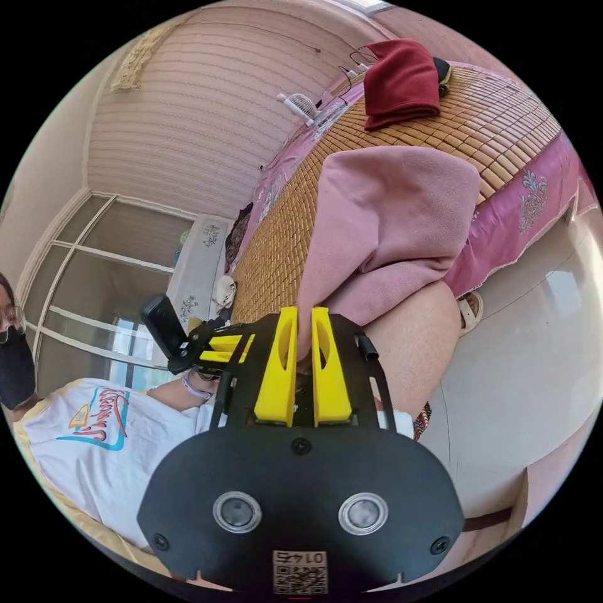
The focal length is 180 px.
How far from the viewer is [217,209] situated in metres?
1.786

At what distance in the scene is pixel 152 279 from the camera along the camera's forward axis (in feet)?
4.381

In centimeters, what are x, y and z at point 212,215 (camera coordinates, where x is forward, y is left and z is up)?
(181.9, 112.5, 112.7)

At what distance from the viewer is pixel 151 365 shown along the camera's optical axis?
1033 mm

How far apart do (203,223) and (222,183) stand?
19.73 inches

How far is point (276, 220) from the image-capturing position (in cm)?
72.6

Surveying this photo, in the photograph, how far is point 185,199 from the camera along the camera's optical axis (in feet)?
5.116

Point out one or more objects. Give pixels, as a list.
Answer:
- folded maroon garment (402, 81)

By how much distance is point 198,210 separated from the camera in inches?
67.90

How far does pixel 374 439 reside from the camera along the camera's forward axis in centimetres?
4.4

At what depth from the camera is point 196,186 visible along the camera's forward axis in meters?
1.465

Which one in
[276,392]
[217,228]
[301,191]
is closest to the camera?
[276,392]

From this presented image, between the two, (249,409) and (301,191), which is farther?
(301,191)

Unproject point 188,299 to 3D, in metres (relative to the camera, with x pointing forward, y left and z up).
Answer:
(1.359, 1.018, 0.067)

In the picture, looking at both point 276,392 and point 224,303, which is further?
point 224,303

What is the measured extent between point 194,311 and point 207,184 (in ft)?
4.570

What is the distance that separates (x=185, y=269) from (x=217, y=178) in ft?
3.395

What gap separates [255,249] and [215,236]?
4.031ft
